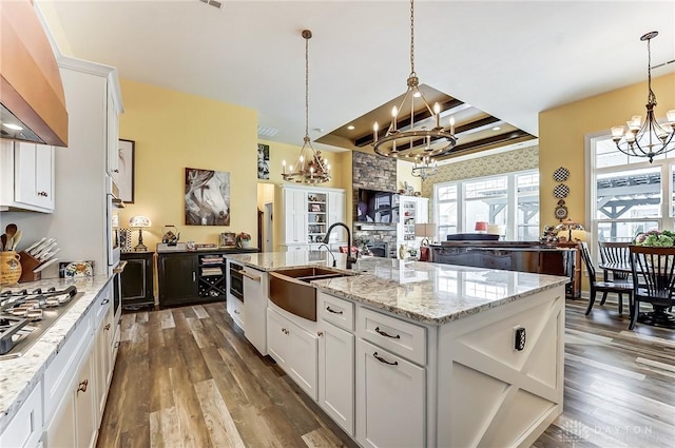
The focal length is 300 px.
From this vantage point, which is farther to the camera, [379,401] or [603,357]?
[603,357]

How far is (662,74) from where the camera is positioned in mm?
4301

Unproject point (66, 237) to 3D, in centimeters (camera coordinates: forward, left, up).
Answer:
(212, 194, -10)

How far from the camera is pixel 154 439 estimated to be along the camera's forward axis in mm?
1683

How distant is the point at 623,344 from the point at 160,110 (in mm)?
6691

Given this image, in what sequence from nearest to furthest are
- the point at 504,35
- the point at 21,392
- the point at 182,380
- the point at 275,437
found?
1. the point at 21,392
2. the point at 275,437
3. the point at 182,380
4. the point at 504,35

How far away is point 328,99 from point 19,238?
4.39 meters

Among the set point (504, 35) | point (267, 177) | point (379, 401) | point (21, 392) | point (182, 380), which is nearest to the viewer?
point (21, 392)

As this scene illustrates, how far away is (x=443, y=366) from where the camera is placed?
45.7 inches

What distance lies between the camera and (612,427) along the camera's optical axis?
1.77 m

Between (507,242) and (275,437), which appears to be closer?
(275,437)

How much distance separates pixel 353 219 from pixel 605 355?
19.6ft

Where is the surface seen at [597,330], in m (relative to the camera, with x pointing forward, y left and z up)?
(3.35, -2.94, -1.20)

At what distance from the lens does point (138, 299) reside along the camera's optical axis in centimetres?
419

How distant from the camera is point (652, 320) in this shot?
3.53 meters

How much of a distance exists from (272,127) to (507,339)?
6.05 meters

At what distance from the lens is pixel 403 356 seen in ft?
4.15

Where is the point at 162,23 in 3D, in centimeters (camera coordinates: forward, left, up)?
(328, 194, 222)

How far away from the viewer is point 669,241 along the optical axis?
3203 mm

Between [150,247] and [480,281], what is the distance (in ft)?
15.7

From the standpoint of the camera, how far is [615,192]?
16.8 ft

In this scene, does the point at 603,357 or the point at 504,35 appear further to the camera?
the point at 504,35

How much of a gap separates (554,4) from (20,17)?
4.09 metres
